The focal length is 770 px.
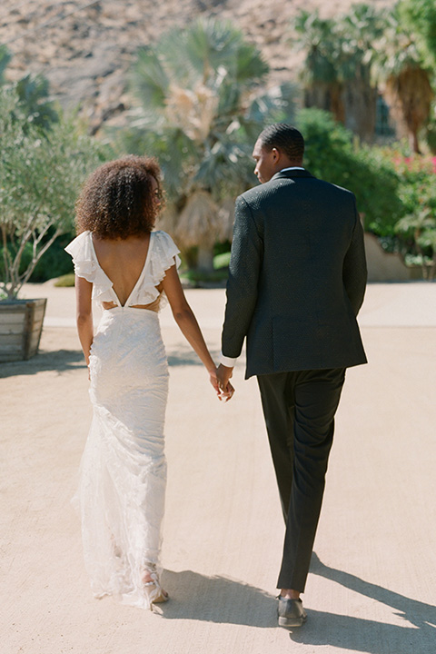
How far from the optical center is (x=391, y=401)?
6926 millimetres

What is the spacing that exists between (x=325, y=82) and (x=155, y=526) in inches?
1464

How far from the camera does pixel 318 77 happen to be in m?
37.0

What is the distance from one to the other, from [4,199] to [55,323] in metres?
4.30

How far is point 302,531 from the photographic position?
2.93 m

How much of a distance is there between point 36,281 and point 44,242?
136 centimetres

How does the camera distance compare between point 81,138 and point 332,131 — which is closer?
point 81,138

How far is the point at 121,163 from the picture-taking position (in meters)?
3.20

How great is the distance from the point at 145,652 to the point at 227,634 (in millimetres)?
335

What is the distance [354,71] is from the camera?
122 feet

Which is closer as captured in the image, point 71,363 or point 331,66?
point 71,363

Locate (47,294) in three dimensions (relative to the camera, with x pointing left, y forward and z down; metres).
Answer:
(4.38, 19.70, -0.83)

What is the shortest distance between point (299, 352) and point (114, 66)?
55037 millimetres

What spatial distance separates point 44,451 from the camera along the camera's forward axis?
5312mm

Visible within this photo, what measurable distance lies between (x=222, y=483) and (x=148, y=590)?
5.64ft

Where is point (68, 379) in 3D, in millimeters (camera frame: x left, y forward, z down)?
(1580, 8109, 552)

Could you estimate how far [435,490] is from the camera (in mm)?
4512

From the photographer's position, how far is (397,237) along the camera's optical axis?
2925 centimetres

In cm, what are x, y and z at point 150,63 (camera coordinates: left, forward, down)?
(216, 2444, -841)

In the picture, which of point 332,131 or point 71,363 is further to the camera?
point 332,131

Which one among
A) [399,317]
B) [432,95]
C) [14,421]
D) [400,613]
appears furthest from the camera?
[432,95]

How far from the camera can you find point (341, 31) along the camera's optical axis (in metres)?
38.0

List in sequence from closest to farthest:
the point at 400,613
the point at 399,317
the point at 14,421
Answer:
the point at 400,613, the point at 14,421, the point at 399,317
